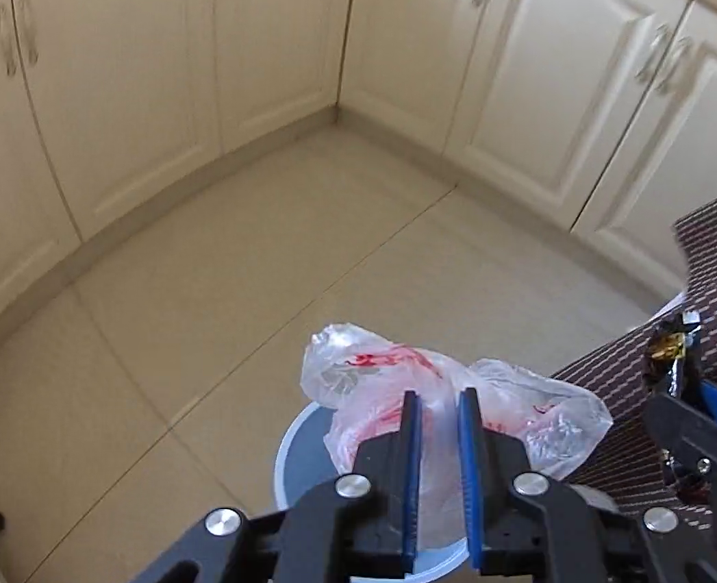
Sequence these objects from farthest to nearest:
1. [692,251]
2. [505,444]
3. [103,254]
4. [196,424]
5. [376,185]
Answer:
[376,185] → [103,254] → [196,424] → [692,251] → [505,444]

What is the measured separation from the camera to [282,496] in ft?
1.297

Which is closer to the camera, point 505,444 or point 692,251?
point 505,444

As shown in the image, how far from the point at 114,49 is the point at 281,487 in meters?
0.791

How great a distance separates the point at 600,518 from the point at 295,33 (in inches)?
44.78

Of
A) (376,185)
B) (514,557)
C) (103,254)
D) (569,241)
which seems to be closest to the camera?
(514,557)

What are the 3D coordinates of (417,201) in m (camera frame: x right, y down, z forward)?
(0.152, -0.238, 1.095)

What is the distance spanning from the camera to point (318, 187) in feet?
3.607

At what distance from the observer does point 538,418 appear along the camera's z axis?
0.128 metres

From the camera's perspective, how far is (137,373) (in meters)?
0.732

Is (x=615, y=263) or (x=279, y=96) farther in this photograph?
(x=279, y=96)

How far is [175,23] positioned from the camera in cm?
67.3

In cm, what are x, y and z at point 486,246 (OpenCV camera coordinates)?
(31.8, -11.4, 101.6)

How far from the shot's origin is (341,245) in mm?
974

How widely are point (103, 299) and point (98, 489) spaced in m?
0.413

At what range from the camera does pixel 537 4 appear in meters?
0.674

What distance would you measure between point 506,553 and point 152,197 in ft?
3.439

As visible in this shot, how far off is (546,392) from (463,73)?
3.174 feet

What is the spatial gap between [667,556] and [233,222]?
1.031 metres

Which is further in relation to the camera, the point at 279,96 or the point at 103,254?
the point at 279,96

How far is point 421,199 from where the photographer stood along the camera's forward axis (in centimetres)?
110.5

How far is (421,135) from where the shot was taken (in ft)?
3.641

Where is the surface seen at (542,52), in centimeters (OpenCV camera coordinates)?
(37.0, -52.1, 73.8)
